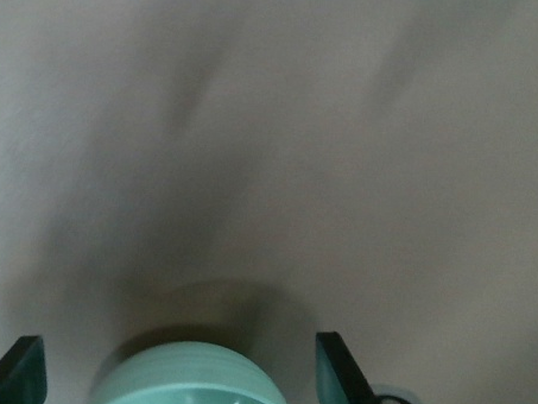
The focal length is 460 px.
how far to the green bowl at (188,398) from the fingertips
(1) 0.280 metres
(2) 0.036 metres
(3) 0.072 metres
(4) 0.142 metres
4

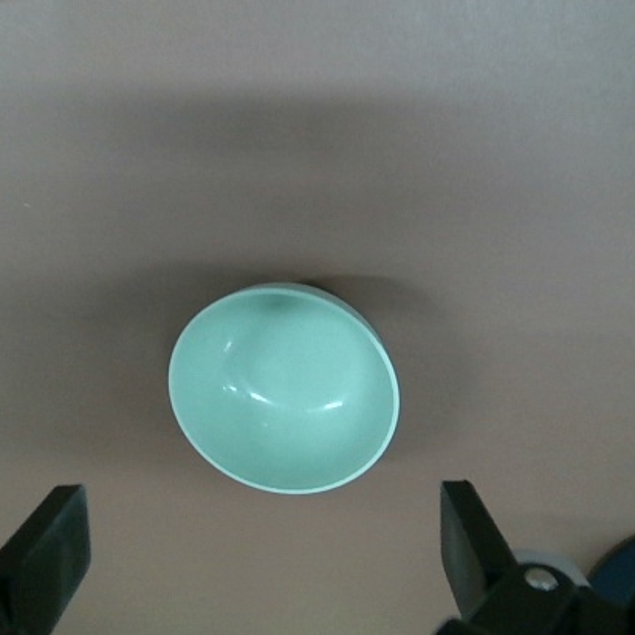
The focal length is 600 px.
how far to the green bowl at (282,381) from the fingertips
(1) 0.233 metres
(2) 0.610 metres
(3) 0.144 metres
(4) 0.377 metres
1

